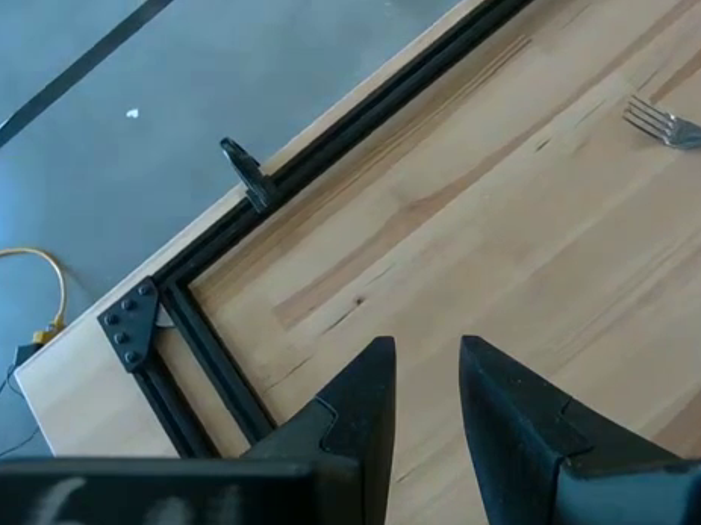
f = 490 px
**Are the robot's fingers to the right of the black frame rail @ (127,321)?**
yes

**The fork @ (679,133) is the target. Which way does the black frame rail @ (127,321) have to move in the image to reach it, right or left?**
right

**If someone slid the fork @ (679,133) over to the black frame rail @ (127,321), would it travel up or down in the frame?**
down

